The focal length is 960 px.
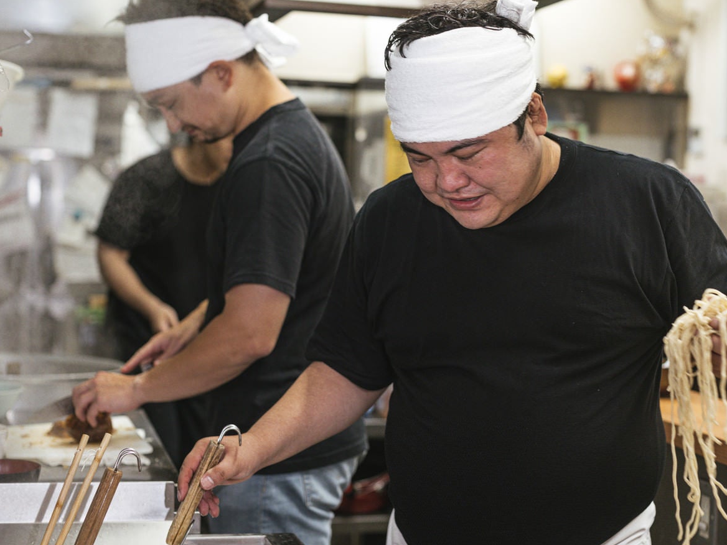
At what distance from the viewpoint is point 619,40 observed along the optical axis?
15.2ft

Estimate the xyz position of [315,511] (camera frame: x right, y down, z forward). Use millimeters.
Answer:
(-107, 538, 2170)

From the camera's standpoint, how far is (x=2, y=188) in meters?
4.11

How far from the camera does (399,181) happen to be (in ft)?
5.66

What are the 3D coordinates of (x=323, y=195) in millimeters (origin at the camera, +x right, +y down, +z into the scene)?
(-90, -174, 2176)

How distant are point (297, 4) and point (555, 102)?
2.01 meters

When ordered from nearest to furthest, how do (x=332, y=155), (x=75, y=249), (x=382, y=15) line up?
(x=332, y=155) < (x=382, y=15) < (x=75, y=249)

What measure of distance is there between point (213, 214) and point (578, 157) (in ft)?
3.18

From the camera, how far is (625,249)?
148cm

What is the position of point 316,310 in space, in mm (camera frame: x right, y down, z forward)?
(-109, 87, 2236)

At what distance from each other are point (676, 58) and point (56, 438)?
3.65 m

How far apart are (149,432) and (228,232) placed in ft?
1.79

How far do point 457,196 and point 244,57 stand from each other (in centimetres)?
100

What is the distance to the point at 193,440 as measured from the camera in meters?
3.20

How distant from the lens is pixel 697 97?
4.67 meters

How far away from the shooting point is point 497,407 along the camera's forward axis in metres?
1.52

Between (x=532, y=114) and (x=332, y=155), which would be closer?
(x=532, y=114)

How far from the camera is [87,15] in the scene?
3918 millimetres

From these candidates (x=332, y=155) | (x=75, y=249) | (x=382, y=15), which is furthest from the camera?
(x=75, y=249)

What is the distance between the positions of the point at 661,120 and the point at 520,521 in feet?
11.9

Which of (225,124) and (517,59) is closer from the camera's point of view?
(517,59)

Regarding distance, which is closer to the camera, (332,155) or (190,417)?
(332,155)

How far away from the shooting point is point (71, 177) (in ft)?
13.8
